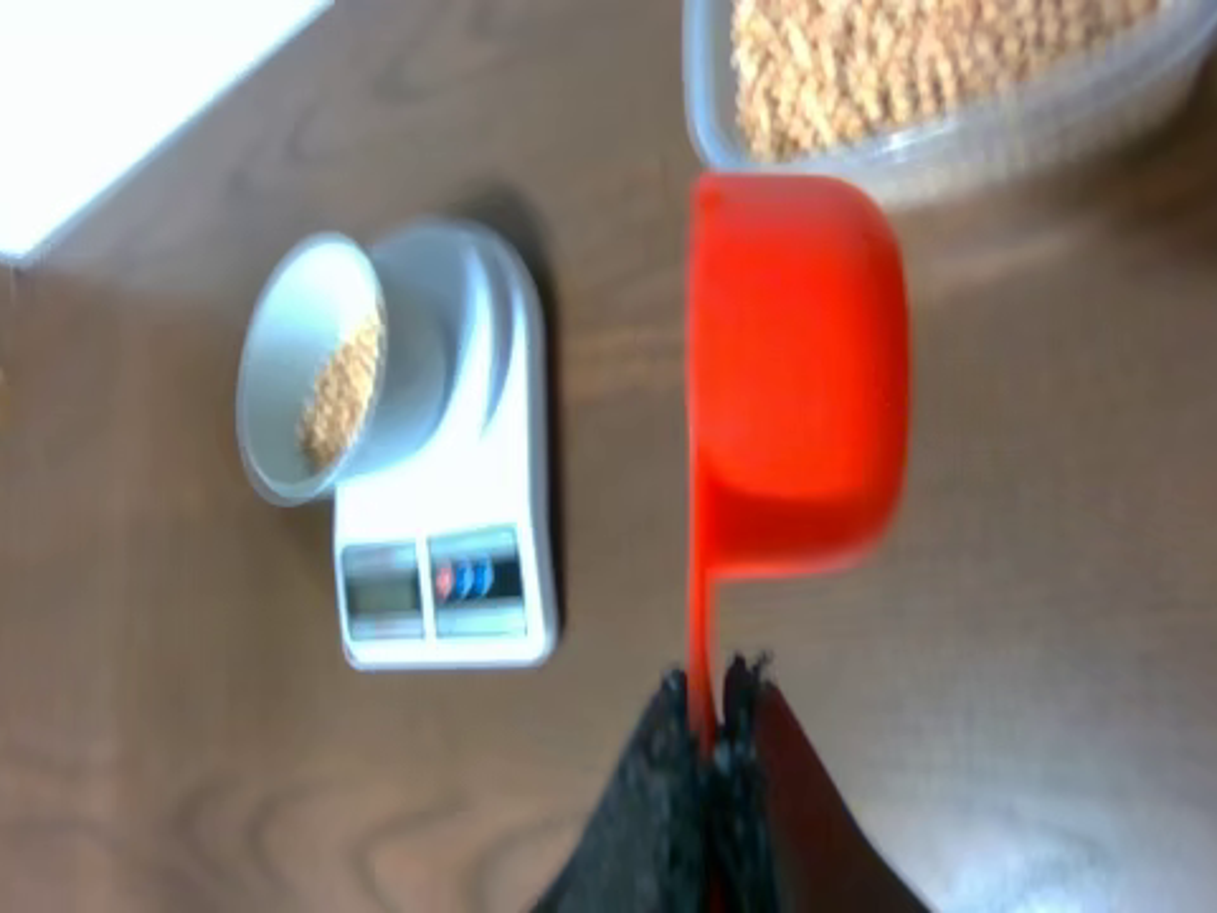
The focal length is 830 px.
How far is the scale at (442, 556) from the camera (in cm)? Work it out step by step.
Physical span ≈ 22.1 cm
Edges: (428, 221), (448, 667)
Span in the image = √((448 − 428)² + (667 − 221)²) = 446 px
Distance = focal length × physical span ÷ span in the image = 830 × 22.1 ÷ 446 = 41.1 cm
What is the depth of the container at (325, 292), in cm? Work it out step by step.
Physical span ≈ 11.2 cm
Edges: (342, 234), (342, 480)
Span in the image = 480 − 234 = 246 px
Distance = focal length × physical span ÷ span in the image = 830 × 11.2 ÷ 246 = 37.8 cm
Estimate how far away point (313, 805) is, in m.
0.474
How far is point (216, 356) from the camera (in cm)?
62.0
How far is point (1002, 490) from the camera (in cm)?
27.2
